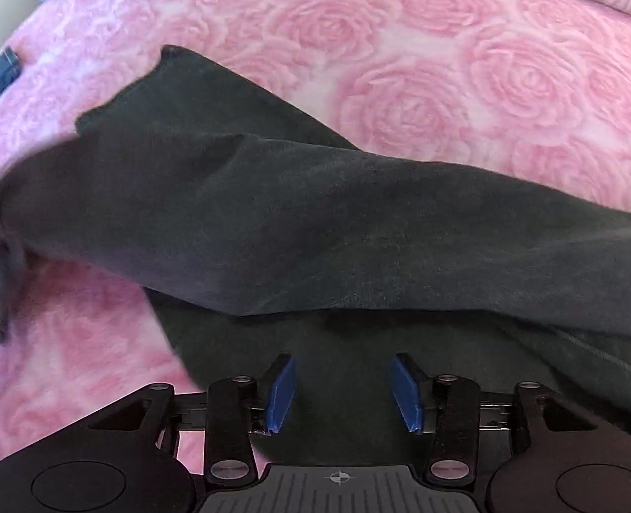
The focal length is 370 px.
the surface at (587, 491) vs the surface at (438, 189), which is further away the surface at (438, 189)
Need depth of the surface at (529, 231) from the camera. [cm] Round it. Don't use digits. sixteen centimetres
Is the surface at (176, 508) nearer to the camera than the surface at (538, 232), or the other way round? the surface at (176, 508)
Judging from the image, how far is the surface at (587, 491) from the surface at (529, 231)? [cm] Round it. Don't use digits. fourteen centimetres
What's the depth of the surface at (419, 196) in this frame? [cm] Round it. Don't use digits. seventeen centimetres
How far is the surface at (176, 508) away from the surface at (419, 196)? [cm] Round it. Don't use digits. sixteen centimetres
